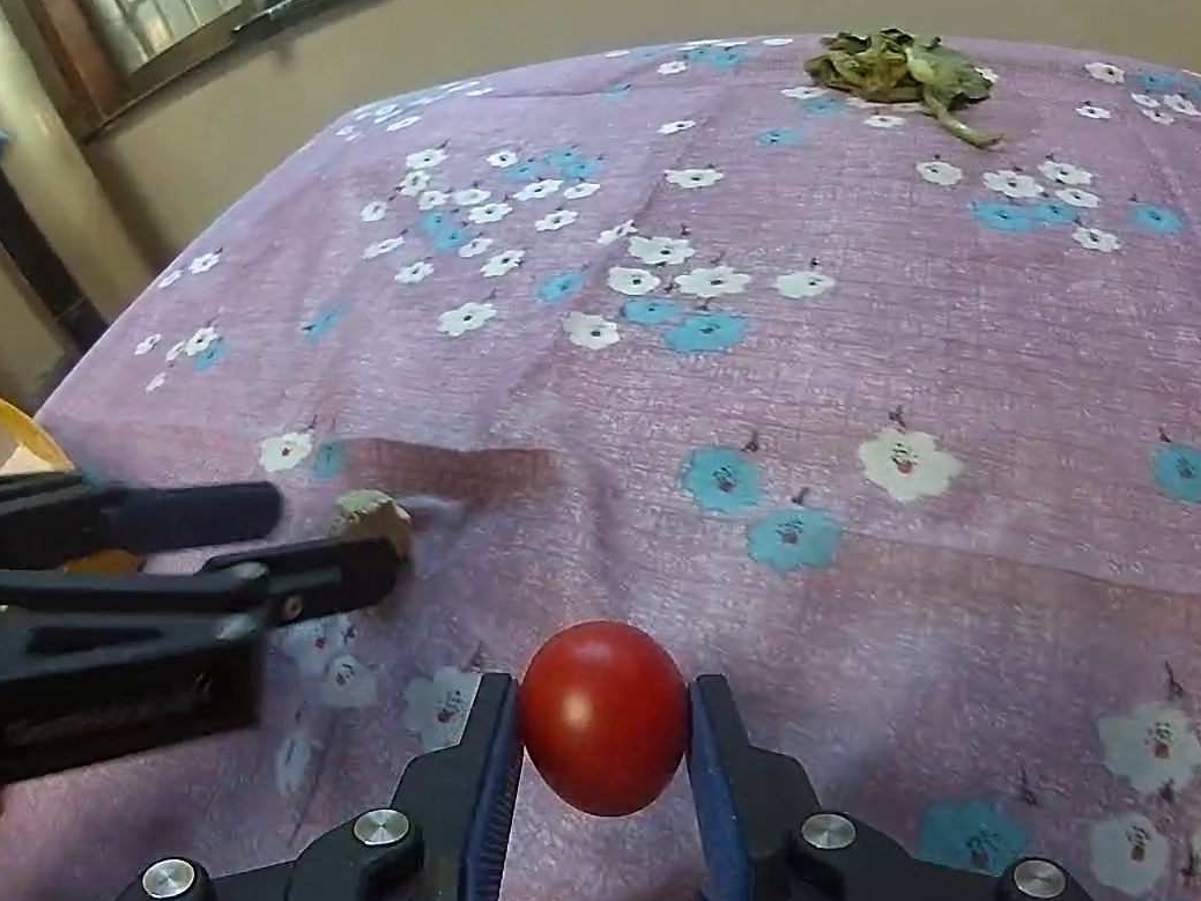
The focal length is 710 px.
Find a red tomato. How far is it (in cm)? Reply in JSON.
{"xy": [602, 711], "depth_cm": 10.3}
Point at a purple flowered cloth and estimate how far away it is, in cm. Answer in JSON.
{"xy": [1014, 466], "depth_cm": 16.5}
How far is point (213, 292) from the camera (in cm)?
39.0
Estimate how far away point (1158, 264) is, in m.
0.196
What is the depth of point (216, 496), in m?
0.184
